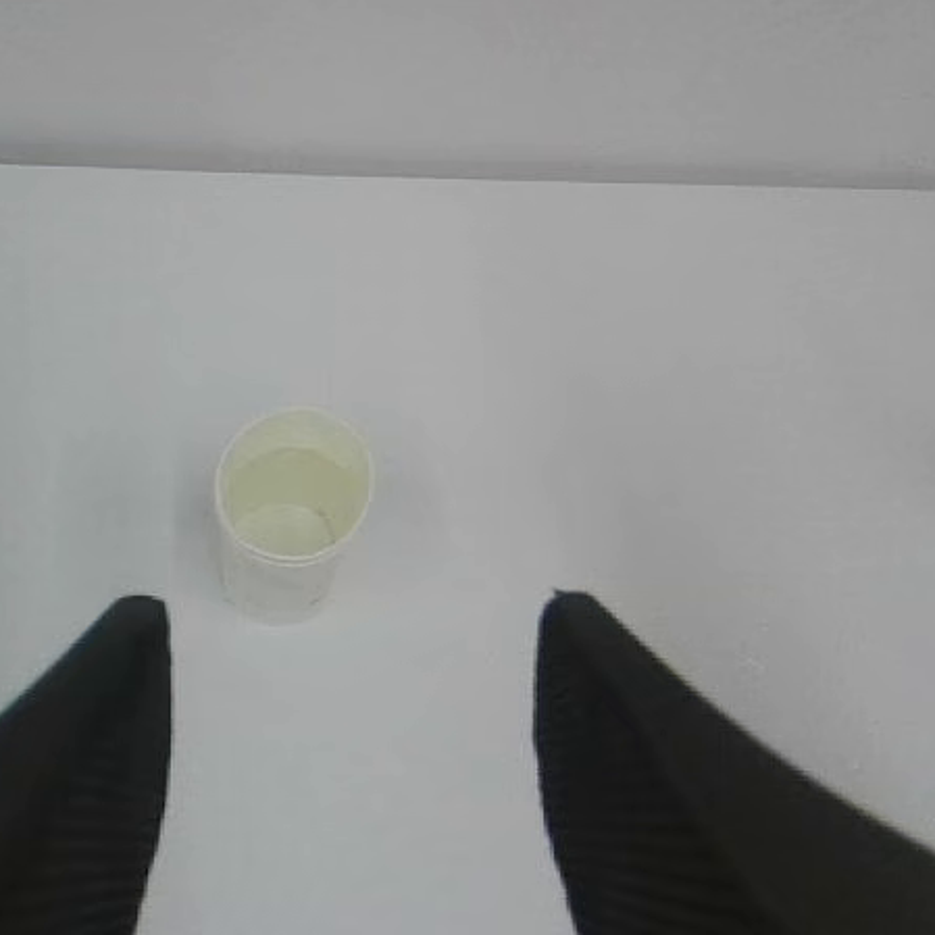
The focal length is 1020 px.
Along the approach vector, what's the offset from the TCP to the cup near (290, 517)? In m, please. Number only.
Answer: 0.341
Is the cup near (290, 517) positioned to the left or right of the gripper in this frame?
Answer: left
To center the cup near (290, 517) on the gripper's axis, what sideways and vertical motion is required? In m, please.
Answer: left by 0.026, then down by 0.157
